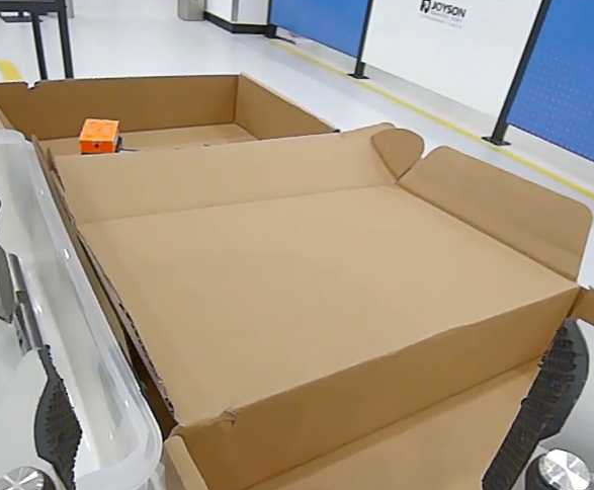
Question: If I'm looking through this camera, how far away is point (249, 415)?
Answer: 8.6 inches

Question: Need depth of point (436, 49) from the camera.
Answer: 131.9 inches

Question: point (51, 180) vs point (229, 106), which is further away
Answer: point (229, 106)

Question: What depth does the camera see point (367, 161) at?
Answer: 19.7 inches

